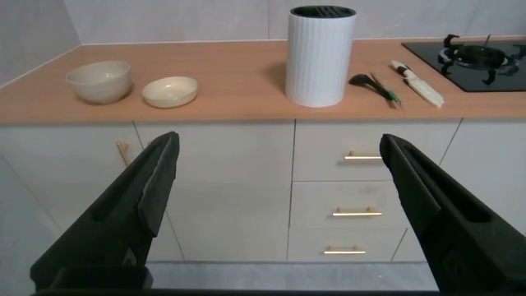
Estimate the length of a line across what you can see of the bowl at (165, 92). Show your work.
Actual span ≈ 12.3 cm
Edge pixels: (143, 96), (197, 88)
Apparent span = sqrt((197 - 143)^2 + (96 - 88)^2) = 55 px
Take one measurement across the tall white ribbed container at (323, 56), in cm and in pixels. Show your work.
Actual span ≈ 12.5 cm
Edge pixels: (287, 54), (349, 58)
Apparent span = sqrt((349 - 287)^2 + (58 - 54)^2) = 62 px
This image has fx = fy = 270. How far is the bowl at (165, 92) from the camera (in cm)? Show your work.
Distance from the camera = focal length * actual span / apparent span = 270 * 12.3 / 55 = 60.4 cm
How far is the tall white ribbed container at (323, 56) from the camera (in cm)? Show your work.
Distance from the camera = focal length * actual span / apparent span = 270 * 12.5 / 62 = 54.4 cm
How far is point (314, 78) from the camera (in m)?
0.55
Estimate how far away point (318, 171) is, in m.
0.70
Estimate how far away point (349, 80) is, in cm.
69.0
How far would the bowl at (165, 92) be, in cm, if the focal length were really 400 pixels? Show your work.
Distance from the camera = focal length * actual span / apparent span = 400 * 12.3 / 55 = 89.5 cm
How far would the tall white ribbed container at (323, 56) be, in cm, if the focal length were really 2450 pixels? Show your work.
Distance from the camera = focal length * actual span / apparent span = 2450 * 12.5 / 62 = 494.0 cm
